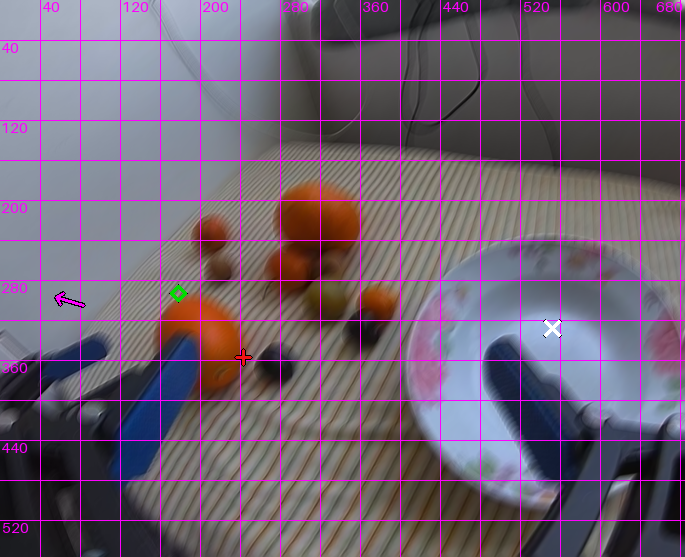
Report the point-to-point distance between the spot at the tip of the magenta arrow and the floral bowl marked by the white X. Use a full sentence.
The real-world distance between the spot at the tip of the magenta arrow and the floral bowl marked by the white X is approximately 18.5 inches.

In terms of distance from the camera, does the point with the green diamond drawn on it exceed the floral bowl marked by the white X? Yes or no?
Yes.

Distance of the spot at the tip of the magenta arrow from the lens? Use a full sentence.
The depth of the spot at the tip of the magenta arrow is 11.7 inches.

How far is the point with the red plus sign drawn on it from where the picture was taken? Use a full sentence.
From where the picture was taken, the point with the red plus sign drawn on it is about 9.2 inches away.

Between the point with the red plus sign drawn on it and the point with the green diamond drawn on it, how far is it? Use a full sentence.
The distance from the point with the green diamond drawn on it to the point with the red plus sign drawn on it is 5.4 inches.

